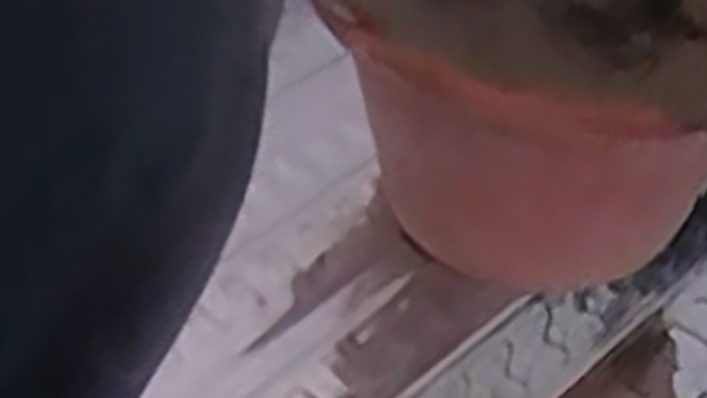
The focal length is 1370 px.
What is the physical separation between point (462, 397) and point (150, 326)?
379 millimetres

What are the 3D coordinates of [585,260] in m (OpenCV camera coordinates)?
(0.110, 0.029, 0.644)

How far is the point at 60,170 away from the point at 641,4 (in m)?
0.446

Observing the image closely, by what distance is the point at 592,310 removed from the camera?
0.724 m

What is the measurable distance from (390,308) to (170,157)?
41.6 centimetres

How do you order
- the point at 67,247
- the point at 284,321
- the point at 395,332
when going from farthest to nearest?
the point at 284,321, the point at 395,332, the point at 67,247

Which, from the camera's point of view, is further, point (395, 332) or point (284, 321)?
point (284, 321)

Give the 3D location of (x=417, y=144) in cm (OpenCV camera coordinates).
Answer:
(2.9, -2.5, 62.3)

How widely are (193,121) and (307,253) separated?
18.89 inches

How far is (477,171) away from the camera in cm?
60.3

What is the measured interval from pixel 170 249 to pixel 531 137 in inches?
11.97

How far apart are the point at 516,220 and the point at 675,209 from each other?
0.263 ft

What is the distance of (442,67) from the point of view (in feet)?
1.878

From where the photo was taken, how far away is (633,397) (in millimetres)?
706

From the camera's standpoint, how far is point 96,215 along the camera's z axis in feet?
0.837

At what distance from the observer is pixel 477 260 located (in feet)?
2.239

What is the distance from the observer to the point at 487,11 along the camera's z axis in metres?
0.629

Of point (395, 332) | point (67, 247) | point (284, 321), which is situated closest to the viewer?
point (67, 247)

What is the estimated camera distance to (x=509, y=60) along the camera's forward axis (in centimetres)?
60.1

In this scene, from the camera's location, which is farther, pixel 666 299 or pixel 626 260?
pixel 666 299

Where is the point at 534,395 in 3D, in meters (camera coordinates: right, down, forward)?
(0.092, 0.100, 0.690)

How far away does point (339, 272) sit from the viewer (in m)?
0.721
